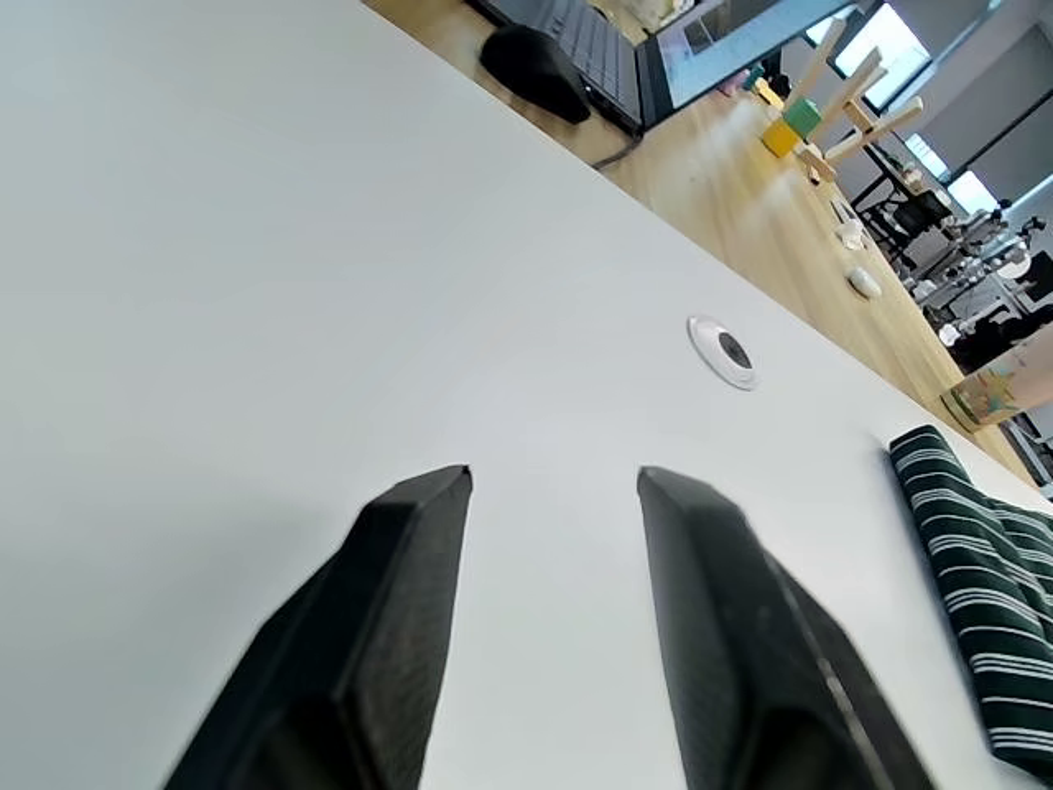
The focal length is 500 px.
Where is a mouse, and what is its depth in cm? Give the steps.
Location: (524, 58)
Edge pixels: (487, 40), (586, 94)
Size in the image = sqrt((586 - 487)^2 + (94 - 40)^2) = 113 px
True size ≈ 8.5 cm
Distance from the camera = focal length * true size / size in the image = 500 * 8.5 / 113 = 37.6 cm
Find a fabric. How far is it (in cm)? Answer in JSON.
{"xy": [989, 547], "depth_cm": 32.5}
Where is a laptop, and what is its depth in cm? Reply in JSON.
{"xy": [642, 83], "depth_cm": 55.6}
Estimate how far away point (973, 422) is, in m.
0.643
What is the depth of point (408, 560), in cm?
6.6
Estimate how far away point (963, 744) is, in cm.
24.4
